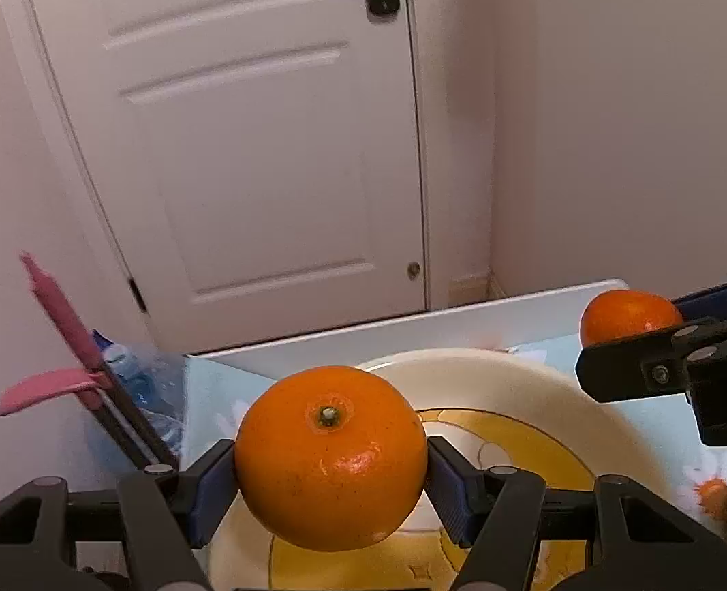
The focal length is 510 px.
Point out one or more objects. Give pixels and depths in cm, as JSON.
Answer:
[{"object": "plate", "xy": [563, 399], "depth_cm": 23.7}, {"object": "larger orange", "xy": [332, 465], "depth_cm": 11.8}]

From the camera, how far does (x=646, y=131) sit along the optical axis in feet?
1.99

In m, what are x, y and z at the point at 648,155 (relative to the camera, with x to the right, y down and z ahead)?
(0.404, -0.204, 0.619)

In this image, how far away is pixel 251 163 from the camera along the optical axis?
1095 mm

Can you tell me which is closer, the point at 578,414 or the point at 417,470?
the point at 417,470

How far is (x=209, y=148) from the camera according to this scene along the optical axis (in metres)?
1.05

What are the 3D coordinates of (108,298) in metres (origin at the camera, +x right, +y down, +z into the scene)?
(-0.654, -0.001, 1.193)

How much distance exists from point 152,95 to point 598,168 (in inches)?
34.41

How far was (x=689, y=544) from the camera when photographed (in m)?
0.06

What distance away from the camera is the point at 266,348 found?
0.27m

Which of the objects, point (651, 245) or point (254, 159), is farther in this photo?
point (254, 159)

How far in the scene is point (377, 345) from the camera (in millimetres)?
276

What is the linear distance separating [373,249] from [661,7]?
3.046ft

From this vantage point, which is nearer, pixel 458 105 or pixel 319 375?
pixel 319 375

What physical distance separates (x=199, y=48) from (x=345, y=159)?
1.349 ft

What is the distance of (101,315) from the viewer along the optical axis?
1136 mm

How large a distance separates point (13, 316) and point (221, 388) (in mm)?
741

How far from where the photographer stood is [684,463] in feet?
0.74
